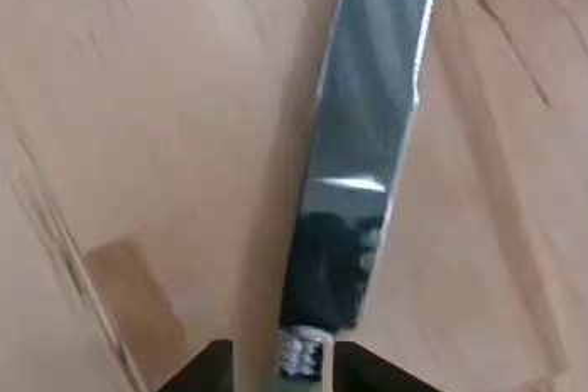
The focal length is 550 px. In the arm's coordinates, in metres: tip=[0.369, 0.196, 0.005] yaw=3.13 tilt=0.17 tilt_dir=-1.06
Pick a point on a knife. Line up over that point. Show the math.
Knife: at (369, 81)
Going straight down, the gripper lands at: (291, 349)
Error right in the image ≈ 0.013 m
Error up in the image ≈ 0.053 m
Image right, in the arm's axes = (cos(yaw), sin(yaw)) = (cos(3.13), sin(3.13)) = (-1.000, 0.012)
Image up, in the arm's axes = (-sin(yaw), cos(yaw)) = (-0.012, -1.000)
Move = error right * image right + error up * image up = 0.013 * (-1.000, 0.012) + 0.053 * (-0.012, -1.000) = (-0.014, -0.053) m
Target = tip + move = (0.369, 0.196) + (-0.014, -0.053) = (0.355, 0.143) m
Distance to move = sqrt((-0.014)^2 + (-0.053)^2) = 0.055 m
Lined up before moving (within 0.02 m)? 0.055 >= 0.02, so no
